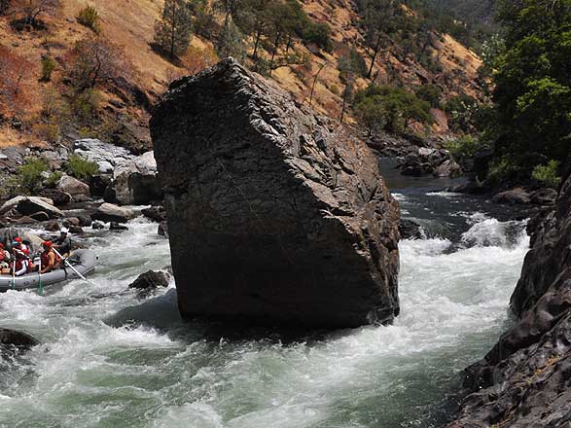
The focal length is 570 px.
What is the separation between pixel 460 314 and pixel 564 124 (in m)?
16.5

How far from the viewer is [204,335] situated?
31.8 feet

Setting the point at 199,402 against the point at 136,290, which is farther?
the point at 136,290

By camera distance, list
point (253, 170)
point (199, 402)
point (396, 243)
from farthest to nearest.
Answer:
point (396, 243), point (253, 170), point (199, 402)

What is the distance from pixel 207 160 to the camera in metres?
9.33

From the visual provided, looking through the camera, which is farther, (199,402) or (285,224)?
(285,224)

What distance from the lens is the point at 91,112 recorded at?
40790 millimetres

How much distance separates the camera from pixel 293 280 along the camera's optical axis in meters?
9.50

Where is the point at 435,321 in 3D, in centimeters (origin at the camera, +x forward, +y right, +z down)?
(1023, 257, 186)

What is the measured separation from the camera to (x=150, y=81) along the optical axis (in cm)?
4895

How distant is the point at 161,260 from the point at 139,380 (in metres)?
7.55

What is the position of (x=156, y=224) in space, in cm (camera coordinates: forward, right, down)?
(2076, -475, 38)

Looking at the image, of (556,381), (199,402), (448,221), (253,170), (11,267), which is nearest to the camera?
(556,381)

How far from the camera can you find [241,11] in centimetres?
7591

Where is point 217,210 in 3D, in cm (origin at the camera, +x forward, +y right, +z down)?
(941, -113, -6)

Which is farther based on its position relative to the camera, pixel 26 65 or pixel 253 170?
pixel 26 65

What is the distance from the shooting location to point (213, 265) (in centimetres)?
981

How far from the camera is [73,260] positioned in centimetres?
1464

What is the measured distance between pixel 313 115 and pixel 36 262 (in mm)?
8358

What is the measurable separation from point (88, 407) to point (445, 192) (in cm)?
2350

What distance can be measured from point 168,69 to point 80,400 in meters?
48.9

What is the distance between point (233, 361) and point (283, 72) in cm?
6506

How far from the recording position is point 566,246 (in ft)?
26.2
